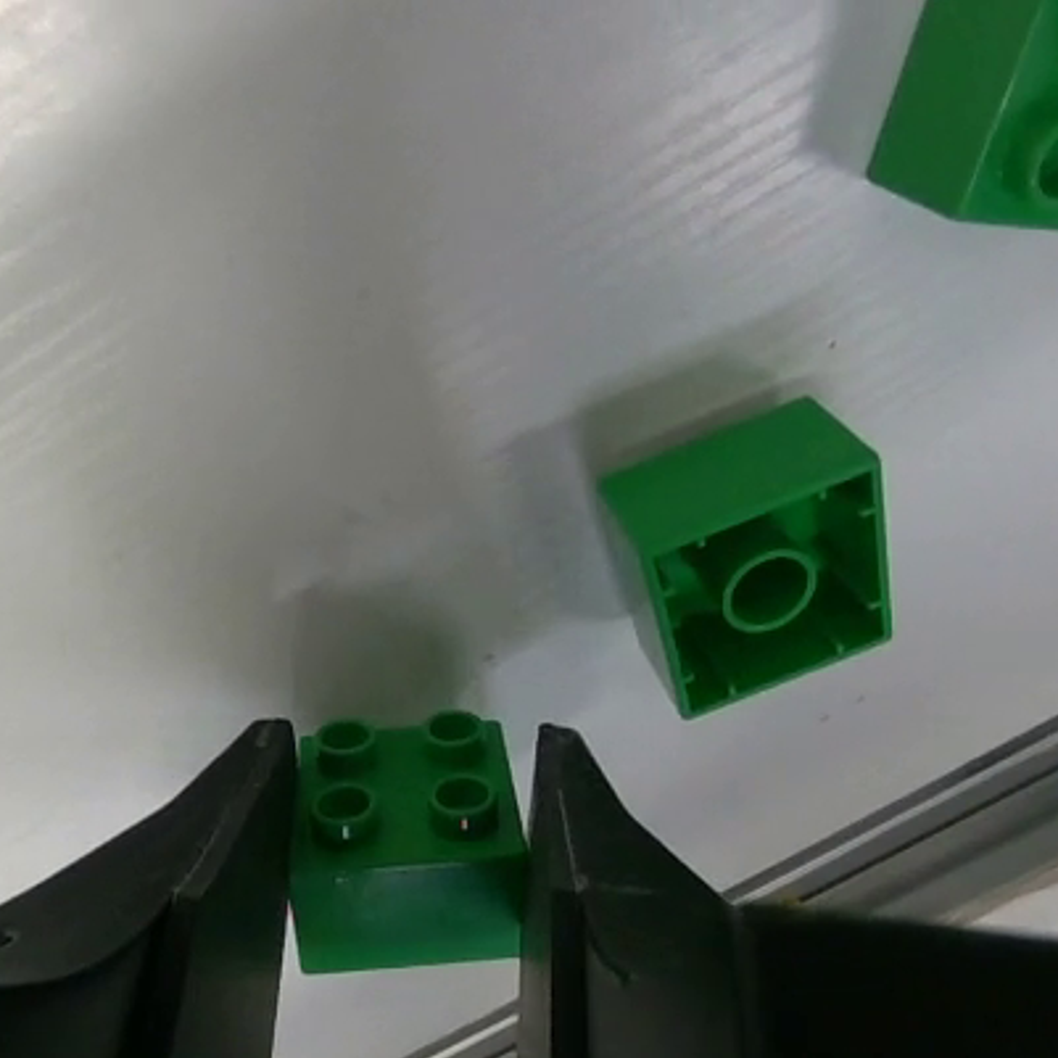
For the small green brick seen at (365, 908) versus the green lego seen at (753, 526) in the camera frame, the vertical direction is down.
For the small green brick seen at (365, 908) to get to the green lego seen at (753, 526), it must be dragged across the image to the right.
